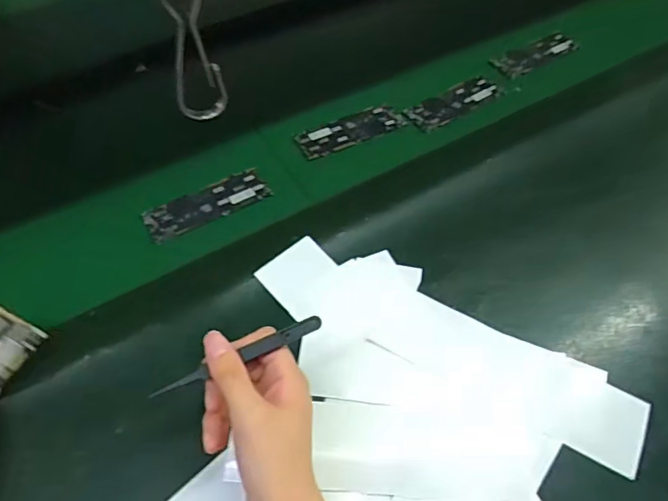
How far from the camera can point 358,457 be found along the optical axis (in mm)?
383

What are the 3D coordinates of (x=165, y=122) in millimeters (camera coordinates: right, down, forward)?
(-300, -229, 908)

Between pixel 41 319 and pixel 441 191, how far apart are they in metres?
0.388

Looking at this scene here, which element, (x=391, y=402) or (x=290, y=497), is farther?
(x=391, y=402)

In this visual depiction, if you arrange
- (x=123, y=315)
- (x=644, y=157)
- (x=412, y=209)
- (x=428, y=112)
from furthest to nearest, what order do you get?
(x=644, y=157)
(x=428, y=112)
(x=412, y=209)
(x=123, y=315)

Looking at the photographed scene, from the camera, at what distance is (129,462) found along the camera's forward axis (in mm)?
378

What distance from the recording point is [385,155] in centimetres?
54.8

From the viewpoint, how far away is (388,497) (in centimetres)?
36.7

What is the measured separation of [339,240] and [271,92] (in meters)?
0.561

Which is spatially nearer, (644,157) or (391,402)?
(391,402)

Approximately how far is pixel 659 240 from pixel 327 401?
542 millimetres

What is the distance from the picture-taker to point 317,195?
1.679ft

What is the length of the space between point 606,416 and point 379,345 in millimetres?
182

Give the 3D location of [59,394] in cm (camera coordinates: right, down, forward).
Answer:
(-20.8, 10.9, 38.7)

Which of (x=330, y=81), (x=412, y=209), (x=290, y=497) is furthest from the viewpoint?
(x=330, y=81)

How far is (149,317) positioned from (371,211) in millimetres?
228

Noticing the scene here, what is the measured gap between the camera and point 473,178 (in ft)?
1.731

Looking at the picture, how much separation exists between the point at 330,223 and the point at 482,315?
16.2 cm

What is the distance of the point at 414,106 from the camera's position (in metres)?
0.589

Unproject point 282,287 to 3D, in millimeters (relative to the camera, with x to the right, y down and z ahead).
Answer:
(-45, 32, 450)

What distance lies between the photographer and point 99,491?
37.1 cm

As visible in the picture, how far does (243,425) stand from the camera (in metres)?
0.291

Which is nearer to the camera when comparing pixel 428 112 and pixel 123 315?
pixel 123 315
